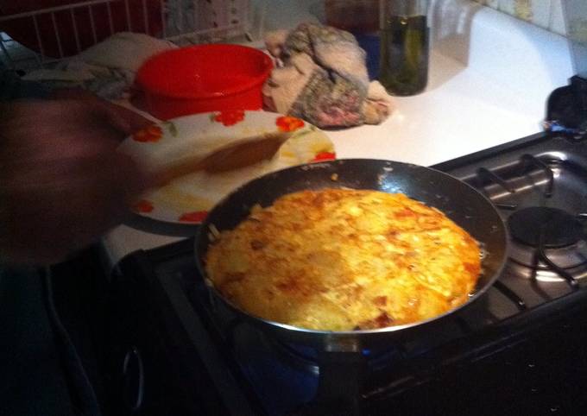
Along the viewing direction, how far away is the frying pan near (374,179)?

1.048 m

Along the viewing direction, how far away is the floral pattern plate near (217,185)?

1.058 m

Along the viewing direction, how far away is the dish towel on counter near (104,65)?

1.280 m

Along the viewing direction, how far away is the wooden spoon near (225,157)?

1.050 m

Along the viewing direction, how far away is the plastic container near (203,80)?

1.275 m

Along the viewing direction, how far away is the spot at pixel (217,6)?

1.413 m

